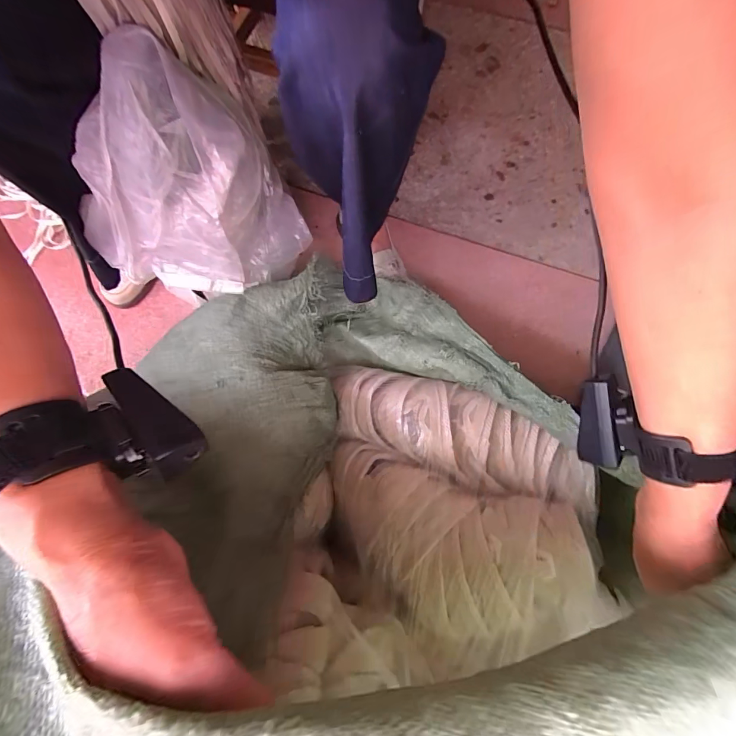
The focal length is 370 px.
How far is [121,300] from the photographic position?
0.66m

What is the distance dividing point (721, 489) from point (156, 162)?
21.83 inches

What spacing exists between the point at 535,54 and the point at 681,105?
29.73 inches

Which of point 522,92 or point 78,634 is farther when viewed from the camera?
point 522,92

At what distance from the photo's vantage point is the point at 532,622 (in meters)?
0.40

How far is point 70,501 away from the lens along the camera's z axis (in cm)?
15.8

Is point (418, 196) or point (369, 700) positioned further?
point (418, 196)

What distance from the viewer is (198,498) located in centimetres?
38.7

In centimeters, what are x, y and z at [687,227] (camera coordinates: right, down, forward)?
(14.9, -6.6, 17.5)

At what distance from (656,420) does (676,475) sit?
0.120 ft

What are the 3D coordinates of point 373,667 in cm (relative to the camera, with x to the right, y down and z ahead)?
(0.4, 26.6, 33.2)

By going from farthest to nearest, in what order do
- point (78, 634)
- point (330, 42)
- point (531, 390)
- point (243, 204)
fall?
point (243, 204)
point (531, 390)
point (330, 42)
point (78, 634)

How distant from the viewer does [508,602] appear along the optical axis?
39.9 centimetres

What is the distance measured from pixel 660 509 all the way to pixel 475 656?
0.29 m

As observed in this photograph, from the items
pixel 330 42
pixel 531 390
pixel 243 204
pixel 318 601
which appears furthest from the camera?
pixel 243 204

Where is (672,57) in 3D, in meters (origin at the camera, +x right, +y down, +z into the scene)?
(0.122, -0.124, 0.150)

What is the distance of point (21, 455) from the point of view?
15.9 centimetres

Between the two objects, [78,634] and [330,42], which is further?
[330,42]

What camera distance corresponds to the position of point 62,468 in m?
0.16

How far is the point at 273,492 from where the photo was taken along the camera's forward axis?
1.206 ft

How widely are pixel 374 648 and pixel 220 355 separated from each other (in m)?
0.38

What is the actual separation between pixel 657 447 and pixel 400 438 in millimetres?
273

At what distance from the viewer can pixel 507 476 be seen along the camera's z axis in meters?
0.44
